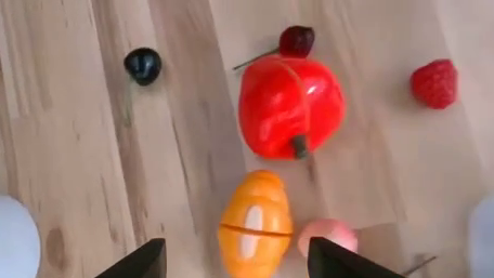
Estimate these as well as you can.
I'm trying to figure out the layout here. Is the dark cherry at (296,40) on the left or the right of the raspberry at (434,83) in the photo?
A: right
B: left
B
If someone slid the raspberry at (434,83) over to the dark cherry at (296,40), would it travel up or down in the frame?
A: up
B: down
A
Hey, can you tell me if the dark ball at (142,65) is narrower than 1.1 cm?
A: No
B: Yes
A
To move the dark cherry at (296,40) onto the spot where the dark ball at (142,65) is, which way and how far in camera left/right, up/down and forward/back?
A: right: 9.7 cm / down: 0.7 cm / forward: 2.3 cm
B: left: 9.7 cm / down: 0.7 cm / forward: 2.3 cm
B
